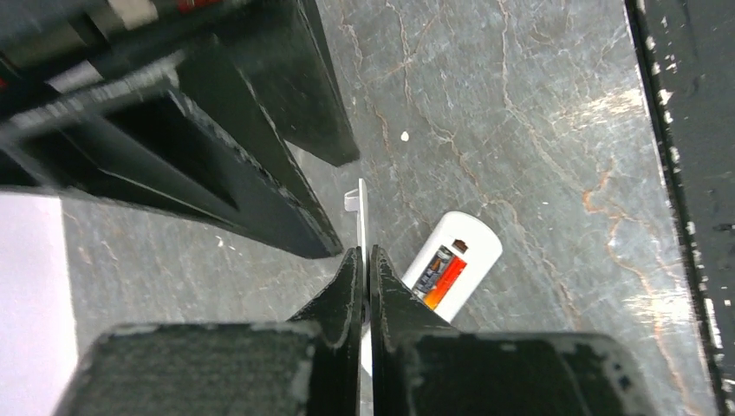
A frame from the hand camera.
Q1. How far does the camera sit from the surface at (694, 279)? I need it in inches.
A1. 8.0 inches

Q2. What's the distance to the surface at (160, 19) from the camera position? I need it in inches.
A2. 4.2 inches

Q3. Relative to the camera, is the surface at (618, 81) nearer than the surface at (419, 92)? Return a boolean.
A3. true

Q4. From the viewpoint of this shot, is the surface at (90, 122) under 8.9 inches away? Return a boolean.
A4. true

Q5. What's the camera's distance to the surface at (211, 112)? I need it in inches.
A5. 3.3 inches

Q6. The surface at (648, 115) — depth? I need it in inches.
A6. 8.3 inches

